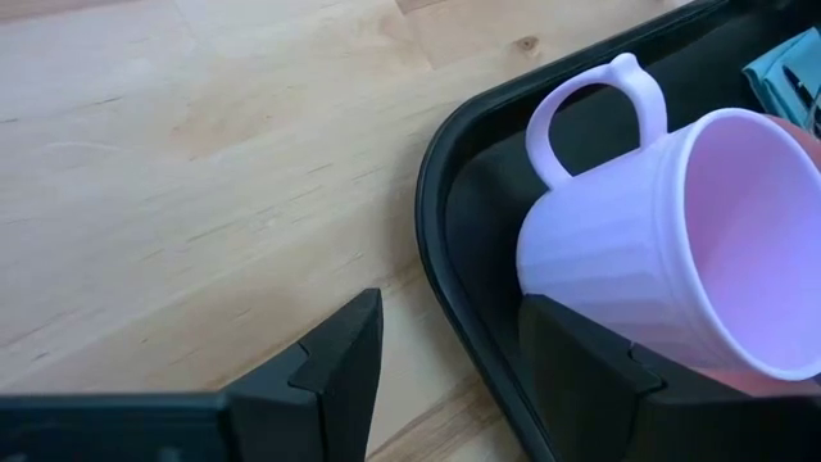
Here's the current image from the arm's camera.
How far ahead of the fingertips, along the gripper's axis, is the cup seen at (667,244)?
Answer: 1.3 centimetres in the pointing direction.
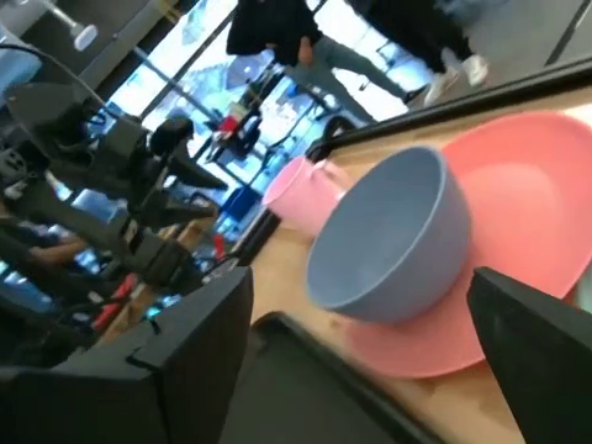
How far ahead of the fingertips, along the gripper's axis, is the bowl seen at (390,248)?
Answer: 25.3 centimetres in the pointing direction.
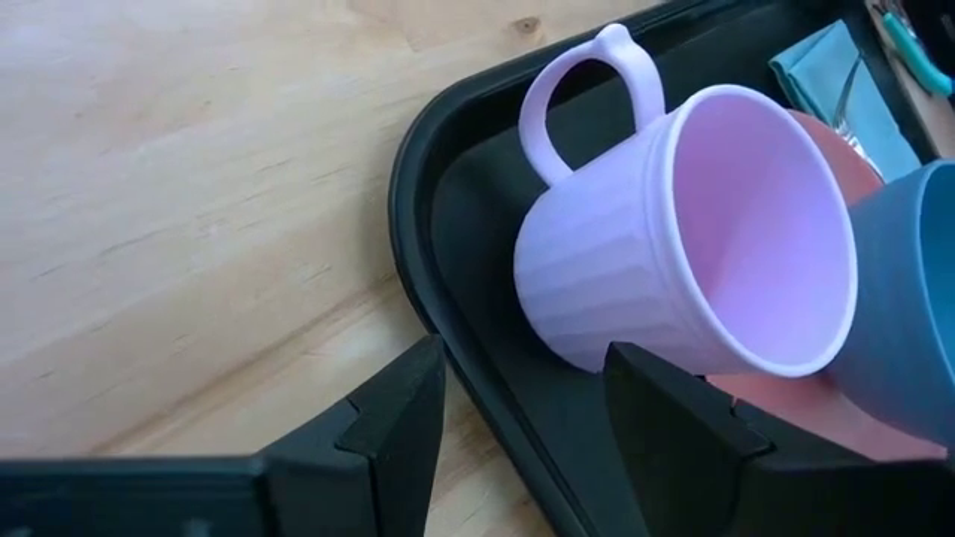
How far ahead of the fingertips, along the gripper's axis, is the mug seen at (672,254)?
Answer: 1.7 centimetres in the pointing direction.
